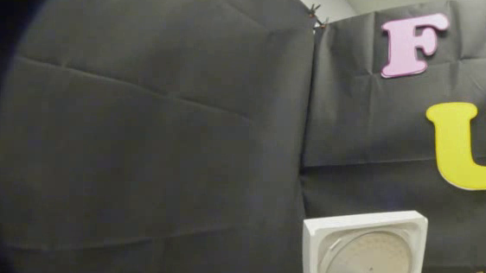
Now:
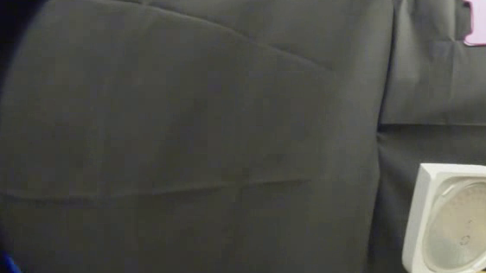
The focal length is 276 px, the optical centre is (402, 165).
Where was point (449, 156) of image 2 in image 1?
[370, 196]
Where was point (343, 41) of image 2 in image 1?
[258, 83]
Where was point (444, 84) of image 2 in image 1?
[362, 120]
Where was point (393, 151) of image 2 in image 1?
[317, 194]
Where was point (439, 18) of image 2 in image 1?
[358, 50]
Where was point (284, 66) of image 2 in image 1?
[197, 118]
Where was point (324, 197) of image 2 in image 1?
[250, 243]
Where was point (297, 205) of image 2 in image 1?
[224, 253]
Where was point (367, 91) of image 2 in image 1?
[287, 132]
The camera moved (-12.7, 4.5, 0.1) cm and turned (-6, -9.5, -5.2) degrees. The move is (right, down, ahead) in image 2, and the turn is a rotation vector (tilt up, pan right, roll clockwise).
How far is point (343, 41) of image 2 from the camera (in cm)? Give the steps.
Match in image 1: (258, 83)
Lens distortion: too large to triangulate
Depth by eye ≈ 90.5 cm
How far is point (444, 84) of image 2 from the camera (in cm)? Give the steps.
Match in image 1: (362, 120)
Lens distortion: too large to triangulate
Depth by eye ≈ 103.5 cm
